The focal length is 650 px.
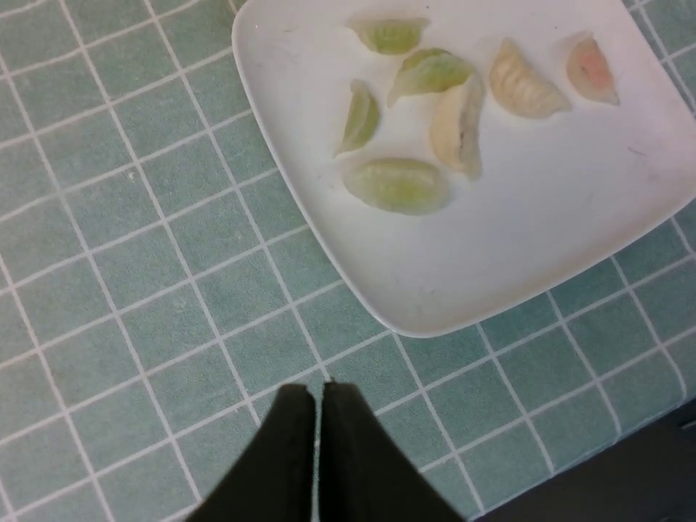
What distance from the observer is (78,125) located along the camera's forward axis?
0.388 m

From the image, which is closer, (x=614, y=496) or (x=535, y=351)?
(x=535, y=351)

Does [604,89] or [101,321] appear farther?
[604,89]

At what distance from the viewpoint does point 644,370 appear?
40.5 centimetres

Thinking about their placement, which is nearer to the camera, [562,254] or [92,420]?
[92,420]

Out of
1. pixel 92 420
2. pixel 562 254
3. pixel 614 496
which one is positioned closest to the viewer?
pixel 92 420

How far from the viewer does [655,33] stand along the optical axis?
1.436 ft

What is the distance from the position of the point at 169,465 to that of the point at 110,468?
32 mm

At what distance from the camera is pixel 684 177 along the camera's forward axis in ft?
1.335

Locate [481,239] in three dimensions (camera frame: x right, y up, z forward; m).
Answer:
(0.080, 0.013, 0.400)

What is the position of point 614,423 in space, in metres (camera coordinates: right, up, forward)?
(0.156, -0.096, 0.397)

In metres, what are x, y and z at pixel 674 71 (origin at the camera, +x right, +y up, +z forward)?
(0.207, 0.121, 0.435)

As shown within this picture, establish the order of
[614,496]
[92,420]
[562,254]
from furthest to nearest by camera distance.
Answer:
[614,496]
[562,254]
[92,420]

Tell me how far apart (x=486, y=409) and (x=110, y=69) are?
0.305m

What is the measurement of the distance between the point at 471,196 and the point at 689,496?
17.04 inches

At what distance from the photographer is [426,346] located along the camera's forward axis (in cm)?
39.1

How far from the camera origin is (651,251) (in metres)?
0.417

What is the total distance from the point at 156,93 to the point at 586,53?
263mm

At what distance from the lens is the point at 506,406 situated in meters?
0.390

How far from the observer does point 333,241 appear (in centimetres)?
38.1

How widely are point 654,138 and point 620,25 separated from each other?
73 mm

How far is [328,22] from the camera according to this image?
407mm
